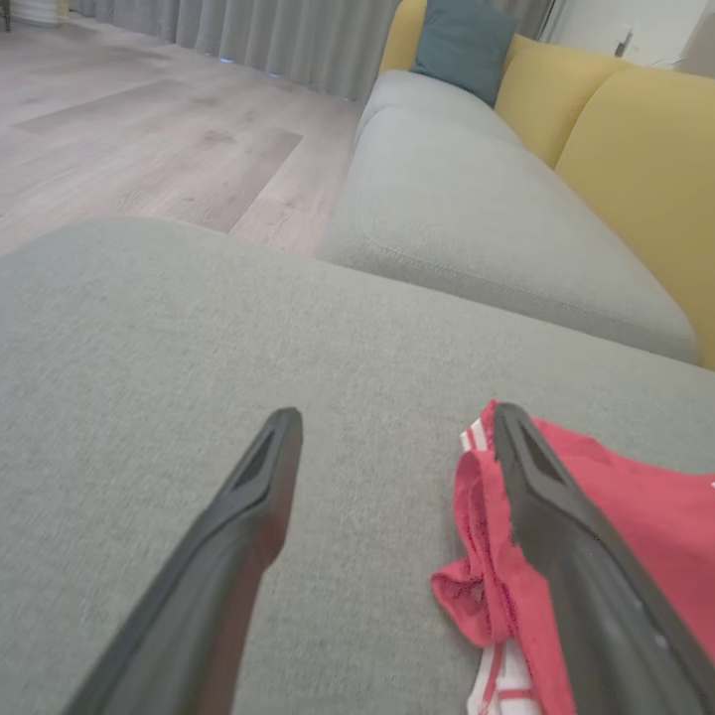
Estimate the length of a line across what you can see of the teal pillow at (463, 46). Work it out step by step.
Actual span ≈ 42.6 cm
Opposite edges: (421, 34), (504, 58)
Span in pixels = √((504 − 421)² + (58 − 34)²) = 86 px
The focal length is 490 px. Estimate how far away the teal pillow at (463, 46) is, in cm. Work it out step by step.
Depth = focal length × actual span / span in pixels = 490 × 42.6 / 86 = 242.7 cm
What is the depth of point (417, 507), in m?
0.241
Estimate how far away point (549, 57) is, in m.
1.840
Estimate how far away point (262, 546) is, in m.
0.078
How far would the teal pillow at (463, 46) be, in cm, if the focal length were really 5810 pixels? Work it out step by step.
Depth = focal length × actual span / span in pixels = 5810 × 42.6 / 86 = 2878.0 cm
